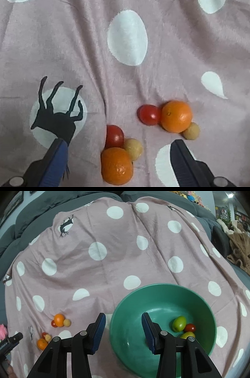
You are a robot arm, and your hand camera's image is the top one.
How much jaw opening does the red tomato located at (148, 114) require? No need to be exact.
Around 3 centimetres across.
